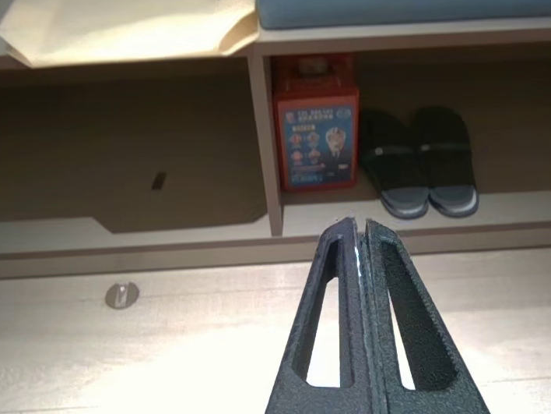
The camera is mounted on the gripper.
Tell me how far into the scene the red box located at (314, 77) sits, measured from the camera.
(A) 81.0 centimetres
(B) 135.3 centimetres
A
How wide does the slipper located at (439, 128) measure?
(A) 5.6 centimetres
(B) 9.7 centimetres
B
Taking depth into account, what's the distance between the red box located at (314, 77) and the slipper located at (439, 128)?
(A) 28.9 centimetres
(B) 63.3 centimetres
A
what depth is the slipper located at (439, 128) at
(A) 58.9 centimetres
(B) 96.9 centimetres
B
